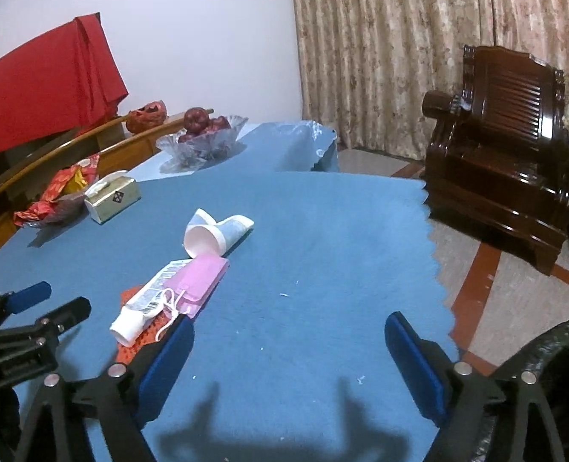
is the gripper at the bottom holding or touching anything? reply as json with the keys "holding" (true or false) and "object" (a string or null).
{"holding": false, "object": null}
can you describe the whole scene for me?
a blue-covered table with scalloped edges fills most of the view, with a pink item, some white and pale blue items, an orange cloth-like item and a small box on its left side. behind it there's a bowl of dark red fruit, a red cloth hanging at the left, patterned curtains and a dark wooden armchair on a tiled floor. black and blue robot gripper parts show along the bottom and left edges.
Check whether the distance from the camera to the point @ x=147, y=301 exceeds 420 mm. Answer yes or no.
No
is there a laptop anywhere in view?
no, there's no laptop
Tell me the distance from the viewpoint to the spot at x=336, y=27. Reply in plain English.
I'd say 1723 mm.
